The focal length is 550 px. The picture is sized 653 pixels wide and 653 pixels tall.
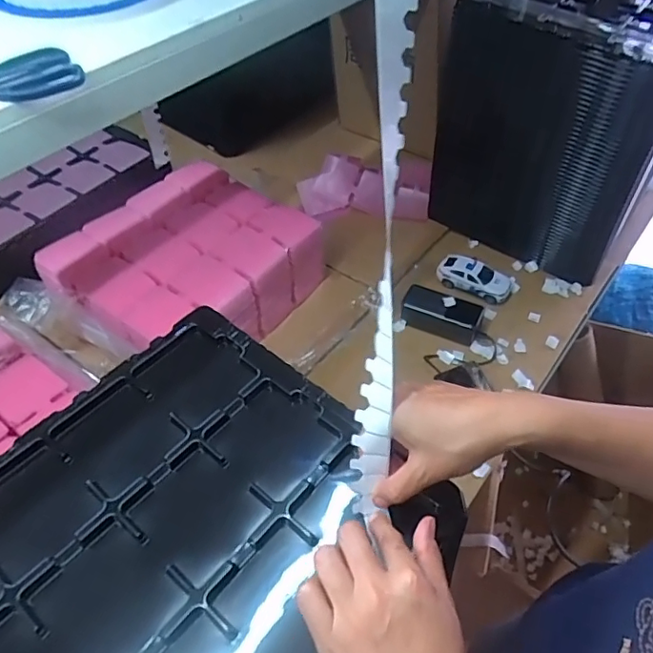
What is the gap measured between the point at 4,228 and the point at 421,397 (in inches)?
30.73

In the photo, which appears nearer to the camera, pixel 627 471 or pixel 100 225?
pixel 627 471

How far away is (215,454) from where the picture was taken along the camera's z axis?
1.610ft

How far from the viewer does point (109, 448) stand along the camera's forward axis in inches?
19.88

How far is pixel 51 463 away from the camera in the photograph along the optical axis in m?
0.495

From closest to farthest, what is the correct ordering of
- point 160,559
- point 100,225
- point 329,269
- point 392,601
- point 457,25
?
1. point 392,601
2. point 160,559
3. point 457,25
4. point 100,225
5. point 329,269

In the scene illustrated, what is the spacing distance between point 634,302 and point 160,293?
1166 millimetres

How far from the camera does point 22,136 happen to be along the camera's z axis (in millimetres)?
554

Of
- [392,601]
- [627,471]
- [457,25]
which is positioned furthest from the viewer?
[457,25]

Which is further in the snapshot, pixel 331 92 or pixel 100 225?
pixel 331 92

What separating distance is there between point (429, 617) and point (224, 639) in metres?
0.151

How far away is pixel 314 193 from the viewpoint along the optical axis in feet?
3.431

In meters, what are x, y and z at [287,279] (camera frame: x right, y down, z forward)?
(-0.058, -0.074, 0.879)

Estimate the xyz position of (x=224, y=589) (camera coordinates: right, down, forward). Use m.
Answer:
(-0.073, 0.194, 0.426)

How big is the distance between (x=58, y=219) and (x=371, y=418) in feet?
2.396

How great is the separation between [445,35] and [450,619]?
0.793 metres

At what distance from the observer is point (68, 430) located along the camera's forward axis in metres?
0.512

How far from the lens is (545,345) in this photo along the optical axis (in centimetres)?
85.1

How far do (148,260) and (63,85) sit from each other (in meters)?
0.331

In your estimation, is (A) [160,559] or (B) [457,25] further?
(B) [457,25]

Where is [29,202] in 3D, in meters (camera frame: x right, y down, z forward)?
(-0.475, -0.202, 0.956)

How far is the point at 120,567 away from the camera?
0.454 m

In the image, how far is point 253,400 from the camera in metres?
0.523
